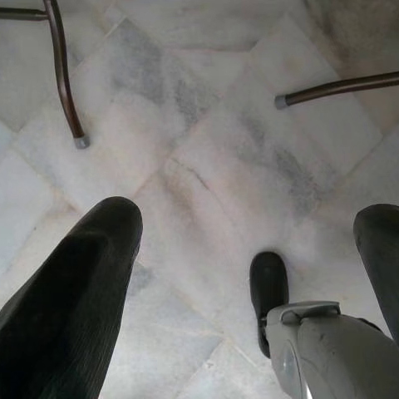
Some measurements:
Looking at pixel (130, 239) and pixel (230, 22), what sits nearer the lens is pixel (130, 239).
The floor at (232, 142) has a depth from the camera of 65.2 cm.
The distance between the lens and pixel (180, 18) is 68.1 cm.
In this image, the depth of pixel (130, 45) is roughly 69.0 cm.
